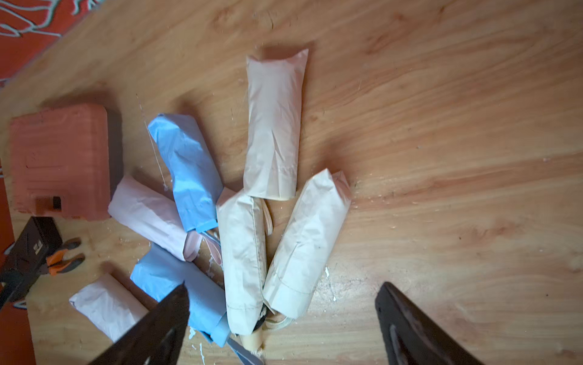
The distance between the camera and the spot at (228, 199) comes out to 26.2 centimetres.
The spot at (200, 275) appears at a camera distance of 31.9 centimetres.
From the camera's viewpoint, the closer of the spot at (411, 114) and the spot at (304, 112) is the spot at (411, 114).
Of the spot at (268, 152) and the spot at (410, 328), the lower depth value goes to the spot at (410, 328).
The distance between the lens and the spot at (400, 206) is 23.9 centimetres.
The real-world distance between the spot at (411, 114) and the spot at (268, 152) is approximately 16.8 centimetres.
